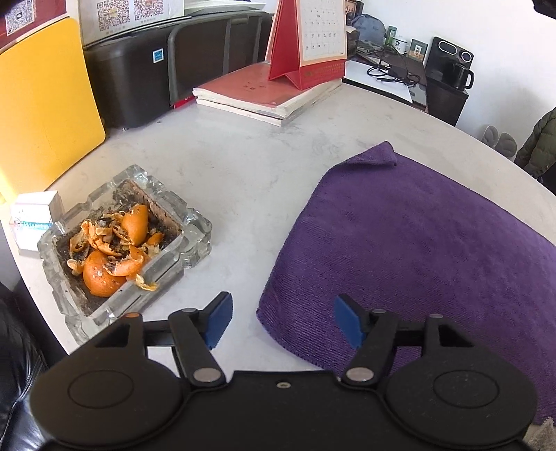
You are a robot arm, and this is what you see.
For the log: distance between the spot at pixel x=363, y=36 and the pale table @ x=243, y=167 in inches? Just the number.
63.0
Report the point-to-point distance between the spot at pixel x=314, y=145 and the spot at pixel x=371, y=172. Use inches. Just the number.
3.5
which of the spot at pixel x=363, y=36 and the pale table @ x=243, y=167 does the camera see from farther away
spot at pixel x=363, y=36
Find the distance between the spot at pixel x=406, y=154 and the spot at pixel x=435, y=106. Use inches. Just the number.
56.8
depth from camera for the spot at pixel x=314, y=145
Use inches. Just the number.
13.4
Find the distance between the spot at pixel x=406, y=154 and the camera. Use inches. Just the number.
13.9
